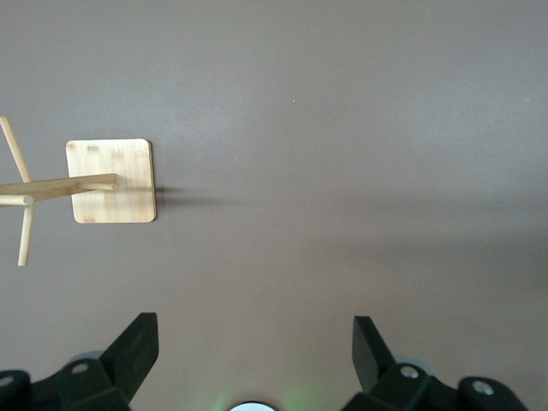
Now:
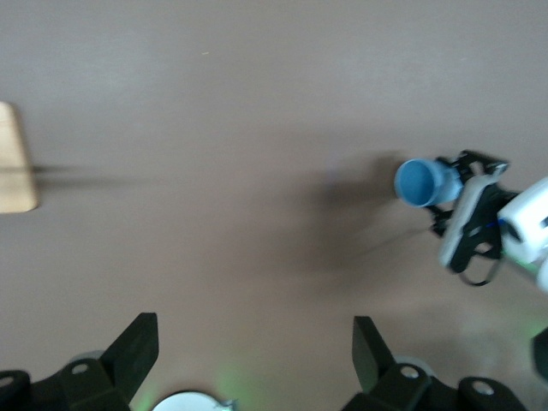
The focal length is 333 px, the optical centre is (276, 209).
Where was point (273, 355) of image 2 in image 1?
[339, 377]
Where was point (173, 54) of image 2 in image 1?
[269, 102]
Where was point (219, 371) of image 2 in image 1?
[287, 386]
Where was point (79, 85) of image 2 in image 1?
[197, 126]
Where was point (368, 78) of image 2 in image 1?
[433, 118]
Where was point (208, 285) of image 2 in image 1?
[283, 299]
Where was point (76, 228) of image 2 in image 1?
[181, 238]
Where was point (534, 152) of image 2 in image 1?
out of view
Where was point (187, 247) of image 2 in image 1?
[268, 262]
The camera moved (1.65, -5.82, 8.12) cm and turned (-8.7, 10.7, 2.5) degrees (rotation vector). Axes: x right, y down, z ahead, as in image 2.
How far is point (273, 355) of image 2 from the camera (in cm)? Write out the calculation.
In image 1: (339, 377)
Lens distortion: small
Without the rotation = (339, 377) rotated by (8.7, -10.7, -2.5) degrees = (280, 314)
Disparity in y = 314 - 355 = -41 px
Pixels from centre = 314 - 209 = 105 px
Depth = (focal length * move down - pixels from centre * move ahead) / disparity = (333 * (-5.82) - 105 * 8.12) / (-41) = (-1938.06 - 852.6) / (-41) = -2790.66 / (-41) = 68.1 cm
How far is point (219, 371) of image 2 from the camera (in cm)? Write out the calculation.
In image 1: (287, 386)
Lens distortion: small
Without the rotation = (287, 386) rotated by (8.7, -10.7, -2.5) degrees = (232, 327)
Disparity in y = 327 - 371 = -44 px
Pixels from centre = 327 - 209 = 118 px
Depth = (focal length * move down - pixels from centre * move ahead) / disparity = (333 * (-5.82) - 118 * 8.12) / (-44) = (-1938.06 - 958.16) / (-44) = -2896.22 / (-44) = 65.8 cm
